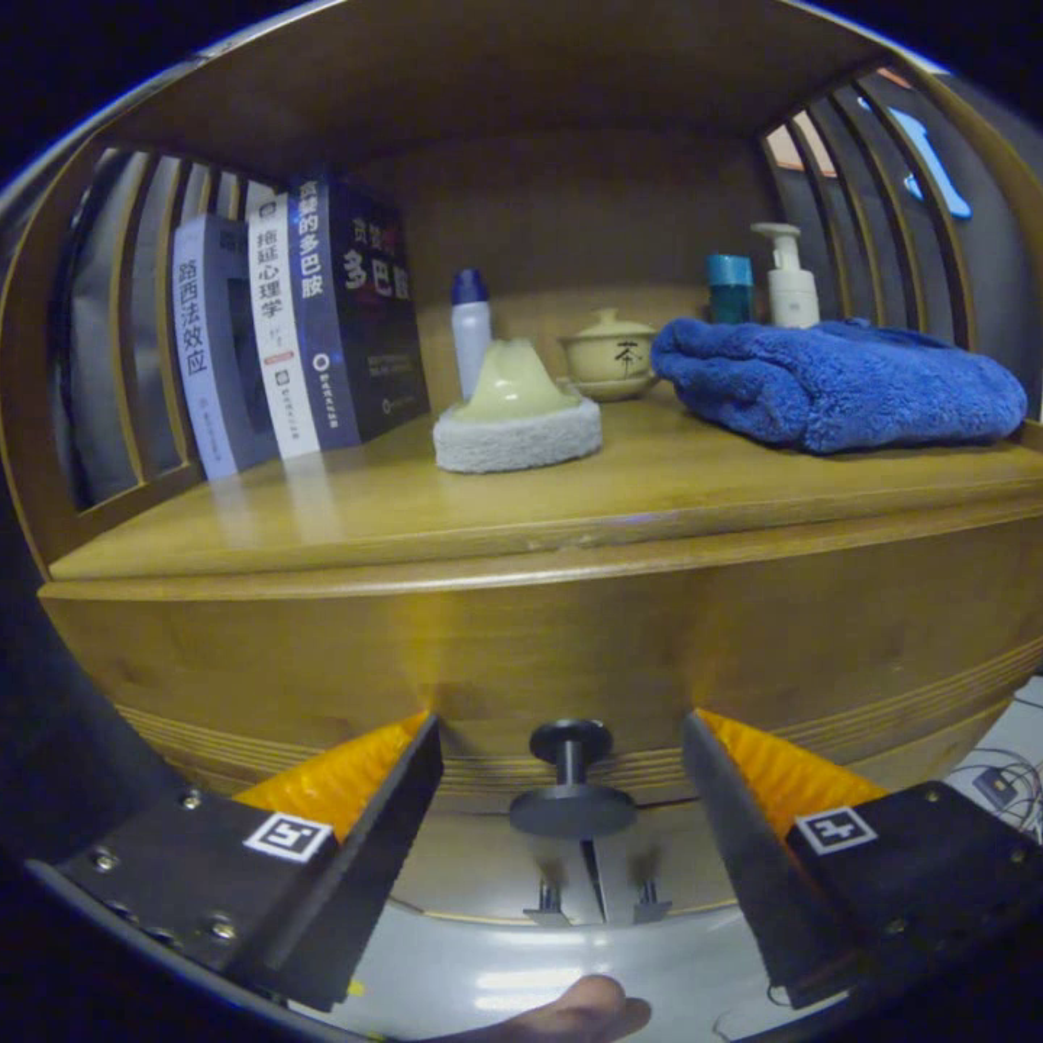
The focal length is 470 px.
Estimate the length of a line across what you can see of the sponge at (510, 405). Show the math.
Physical size ≈ 5.9 cm
Edges: (448, 410), (587, 399)
Size in pixels = √((587 − 448)² + (410 − 399)²) = 139 px
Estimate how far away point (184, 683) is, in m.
0.138
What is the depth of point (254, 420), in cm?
28.7
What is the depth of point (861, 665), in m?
0.137
